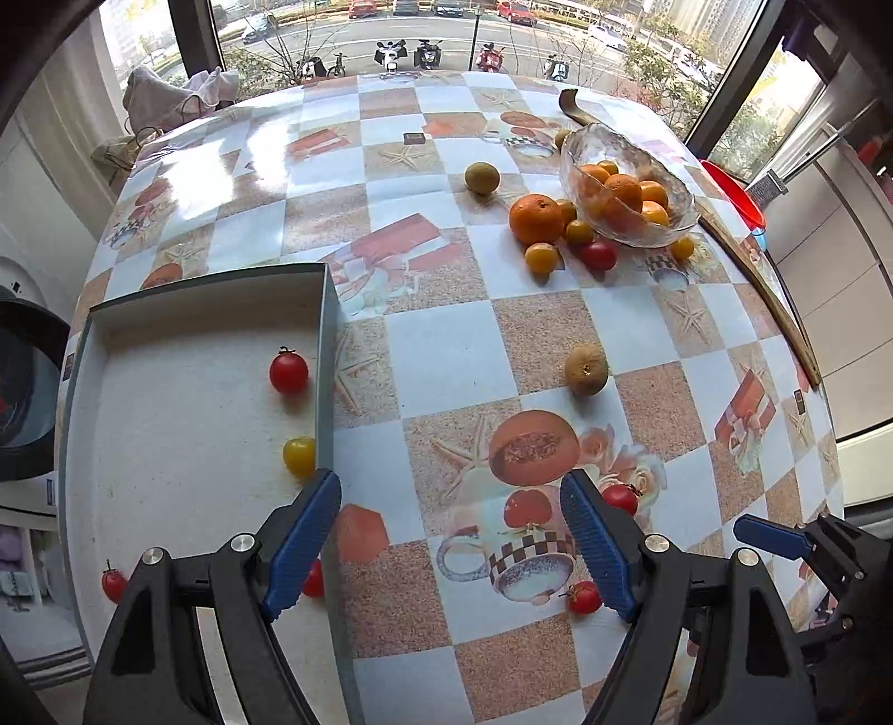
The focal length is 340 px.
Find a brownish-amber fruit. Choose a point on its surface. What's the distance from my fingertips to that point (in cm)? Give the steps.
Where the fingertips would meet: pixel (449, 470), depth ≈ 13.1 cm
Brownish-amber fruit: pixel (587, 363), depth ≈ 17.5 cm
Forward = object depth − fingertip depth = 17.5 − 13.1 = 4.4 cm
Right of the fingertips ≈ 7.4 cm
Down from the fingertips ≈ -4.4 cm
Straight-line distance = √(forward² + right² + down²) = √(4.4² + 7.4² + (-4.4)²) = 9.7 cm
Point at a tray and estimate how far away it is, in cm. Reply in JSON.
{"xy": [178, 426], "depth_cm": 16.1}
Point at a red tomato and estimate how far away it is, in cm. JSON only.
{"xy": [289, 371], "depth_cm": 16.4}
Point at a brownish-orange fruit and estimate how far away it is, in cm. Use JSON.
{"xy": [534, 217], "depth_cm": 20.4}
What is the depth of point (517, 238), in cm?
23.1
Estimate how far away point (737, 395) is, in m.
0.207
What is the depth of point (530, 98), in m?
0.315
